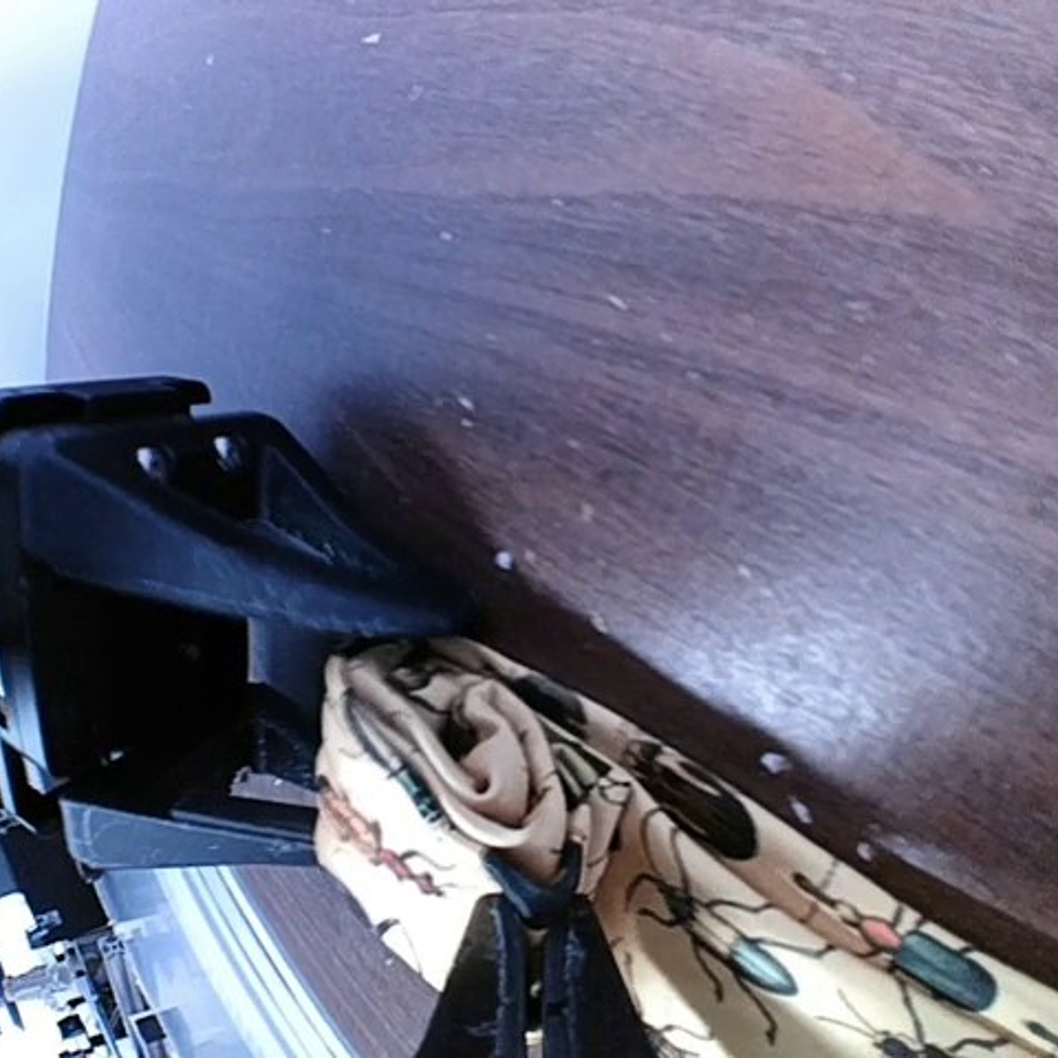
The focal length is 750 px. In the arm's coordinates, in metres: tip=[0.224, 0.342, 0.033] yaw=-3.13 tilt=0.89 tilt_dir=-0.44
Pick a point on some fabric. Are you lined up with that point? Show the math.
Fabric: pixel (757, 946)
Going straight down, the gripper lands at: (637, 871)
Offset right in the picture ≈ 0.026 m
Offset up in the picture ≈ 0.001 m
Picture right, in the arm's axes = (cos(yaw), sin(yaw)) = (cos(-3.13), sin(-3.13)) = (-1.000, -0.012)
Picture up, in the arm's axes = (-sin(yaw), cos(yaw)) = (0.012, -1.000)
Move = offset right × picture right + offset up × picture up = 0.026 × (-1.000, -0.012) + 0.001 × (0.012, -1.000) = (-0.026, -0.001) m
Goal = tip + move = (0.224, 0.342) + (-0.026, -0.001) = (0.198, 0.341) m
Distance to move = √((-0.026)² + (-0.001)²) = 0.026 m
Lined up (within 0.02 m)? 0.026 ≥ 0.02, so no
